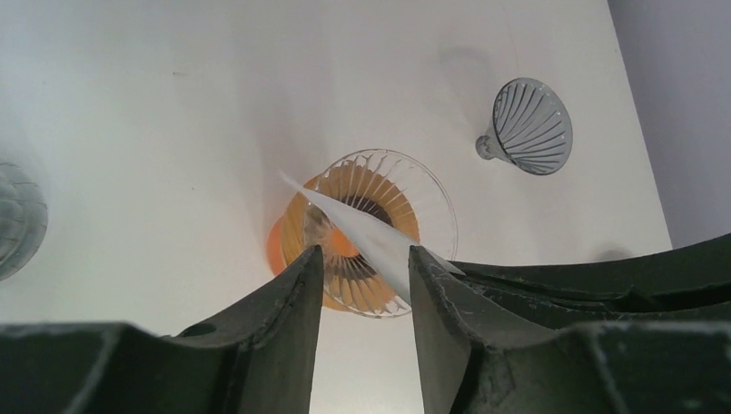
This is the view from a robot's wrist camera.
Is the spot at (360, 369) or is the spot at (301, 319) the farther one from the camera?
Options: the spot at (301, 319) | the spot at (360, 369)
the spot at (360, 369)
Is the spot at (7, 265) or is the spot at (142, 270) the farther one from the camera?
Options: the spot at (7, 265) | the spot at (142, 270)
the spot at (142, 270)
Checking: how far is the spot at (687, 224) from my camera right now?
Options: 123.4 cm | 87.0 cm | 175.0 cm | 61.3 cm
61.3 cm
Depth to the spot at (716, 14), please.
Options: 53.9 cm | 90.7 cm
53.9 cm
